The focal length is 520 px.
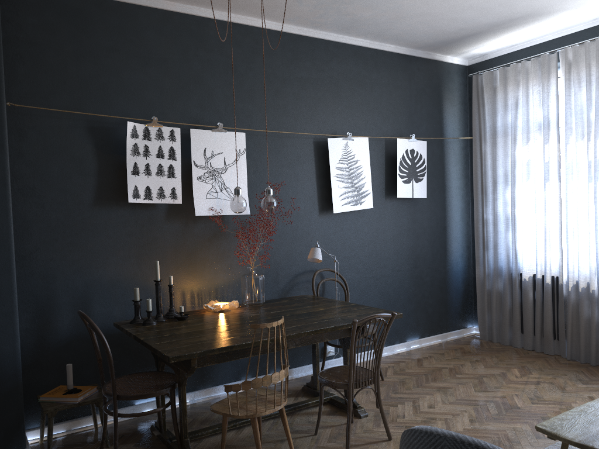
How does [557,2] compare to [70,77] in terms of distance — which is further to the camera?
[557,2]

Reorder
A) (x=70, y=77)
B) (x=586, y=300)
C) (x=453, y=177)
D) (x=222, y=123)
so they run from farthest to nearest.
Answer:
1. (x=453, y=177)
2. (x=586, y=300)
3. (x=222, y=123)
4. (x=70, y=77)

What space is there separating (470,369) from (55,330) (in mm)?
3320

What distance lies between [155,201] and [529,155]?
3.48 metres

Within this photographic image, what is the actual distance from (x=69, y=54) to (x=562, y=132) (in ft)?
13.3

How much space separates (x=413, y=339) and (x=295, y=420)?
2098 millimetres

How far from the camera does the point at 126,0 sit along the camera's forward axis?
12.0 feet

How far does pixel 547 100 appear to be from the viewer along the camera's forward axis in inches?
186

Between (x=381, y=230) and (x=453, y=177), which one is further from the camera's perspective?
(x=453, y=177)

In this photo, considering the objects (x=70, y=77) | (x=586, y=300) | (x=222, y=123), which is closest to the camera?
(x=70, y=77)

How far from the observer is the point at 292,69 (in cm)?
443

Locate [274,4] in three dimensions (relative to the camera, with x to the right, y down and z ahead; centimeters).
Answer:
(-19, -173, 392)

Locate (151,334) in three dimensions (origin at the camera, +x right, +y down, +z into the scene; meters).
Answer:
(-0.88, 0.61, 3.11)

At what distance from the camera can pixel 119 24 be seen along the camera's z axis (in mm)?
3640

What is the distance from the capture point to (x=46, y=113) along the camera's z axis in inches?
134

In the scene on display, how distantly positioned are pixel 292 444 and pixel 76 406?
1.35 m

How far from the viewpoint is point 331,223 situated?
4678mm

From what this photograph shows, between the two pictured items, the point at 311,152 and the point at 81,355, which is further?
the point at 311,152

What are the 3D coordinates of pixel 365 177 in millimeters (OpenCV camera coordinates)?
(611, -509, 4770)

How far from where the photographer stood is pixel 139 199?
11.9 ft

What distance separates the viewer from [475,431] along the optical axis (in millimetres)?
3263

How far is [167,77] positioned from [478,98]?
3.21 meters

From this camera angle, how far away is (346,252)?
4778mm
